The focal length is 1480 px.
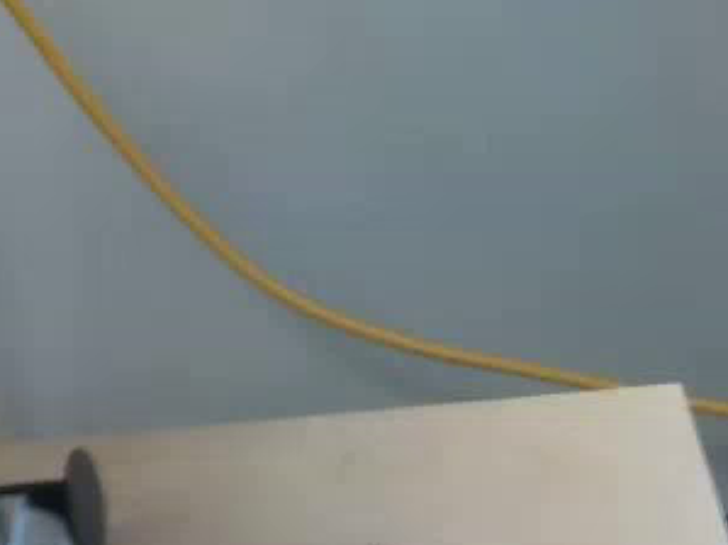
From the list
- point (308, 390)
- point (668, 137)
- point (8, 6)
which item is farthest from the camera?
point (308, 390)

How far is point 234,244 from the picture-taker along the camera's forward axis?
1.187m

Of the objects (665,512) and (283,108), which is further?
(283,108)

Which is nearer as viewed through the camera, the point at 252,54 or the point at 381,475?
the point at 381,475

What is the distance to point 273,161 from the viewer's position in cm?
114.2

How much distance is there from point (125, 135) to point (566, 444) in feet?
1.722

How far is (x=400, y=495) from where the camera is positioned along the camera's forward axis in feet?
2.276

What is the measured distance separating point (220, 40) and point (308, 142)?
0.102m

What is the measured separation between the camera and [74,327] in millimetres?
1226

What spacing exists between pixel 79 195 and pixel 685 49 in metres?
0.464

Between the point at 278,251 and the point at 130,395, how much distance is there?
0.191 metres

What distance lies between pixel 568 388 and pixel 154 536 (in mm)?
654

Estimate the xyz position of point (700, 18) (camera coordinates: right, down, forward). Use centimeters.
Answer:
(24.4, -18.5, 108.6)

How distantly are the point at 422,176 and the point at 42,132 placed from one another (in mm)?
277

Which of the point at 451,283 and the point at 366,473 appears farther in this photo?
the point at 451,283

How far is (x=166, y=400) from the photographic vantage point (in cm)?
127.7

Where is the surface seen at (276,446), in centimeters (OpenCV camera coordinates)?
(-4.3, 8.5, 72.8)

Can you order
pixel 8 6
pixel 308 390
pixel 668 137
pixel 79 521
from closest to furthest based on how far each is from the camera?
pixel 79 521 → pixel 8 6 → pixel 668 137 → pixel 308 390

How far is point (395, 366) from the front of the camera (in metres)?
1.267

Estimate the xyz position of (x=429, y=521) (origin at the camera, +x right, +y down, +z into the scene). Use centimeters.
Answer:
(2.9, 11.4, 67.7)

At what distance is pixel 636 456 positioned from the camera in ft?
2.303

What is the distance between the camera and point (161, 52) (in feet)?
3.554

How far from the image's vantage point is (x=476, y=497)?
688 mm
